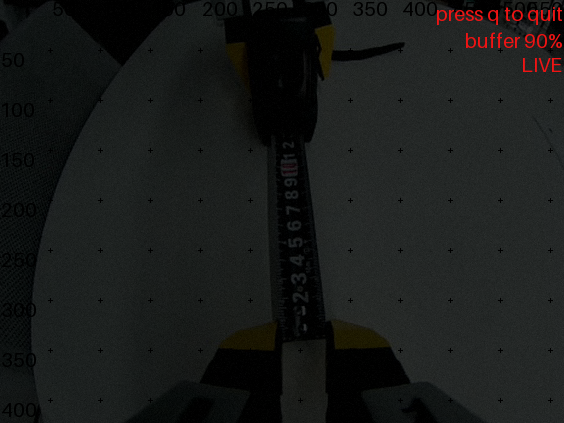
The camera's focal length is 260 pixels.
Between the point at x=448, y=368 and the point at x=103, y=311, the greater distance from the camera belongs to the point at x=103, y=311.
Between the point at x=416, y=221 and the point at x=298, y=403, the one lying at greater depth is the point at x=416, y=221.
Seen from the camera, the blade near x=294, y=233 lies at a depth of 13 cm.
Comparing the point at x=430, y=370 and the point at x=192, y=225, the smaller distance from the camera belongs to the point at x=430, y=370.
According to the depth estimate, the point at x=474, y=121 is 19 cm from the camera.
